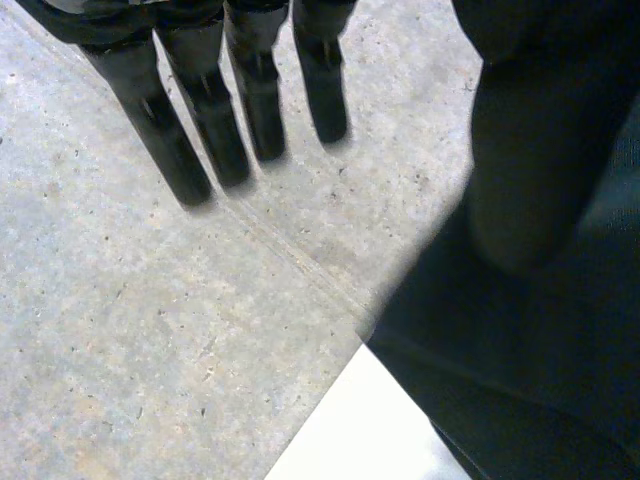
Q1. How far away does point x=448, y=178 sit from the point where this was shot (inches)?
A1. About 23.3 inches

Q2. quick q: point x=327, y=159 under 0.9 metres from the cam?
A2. Yes

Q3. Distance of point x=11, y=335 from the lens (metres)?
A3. About 0.410 metres

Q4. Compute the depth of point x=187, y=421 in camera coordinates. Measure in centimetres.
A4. About 42.6 centimetres

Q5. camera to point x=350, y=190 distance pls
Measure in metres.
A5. About 0.547 metres

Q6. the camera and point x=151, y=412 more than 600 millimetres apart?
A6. No

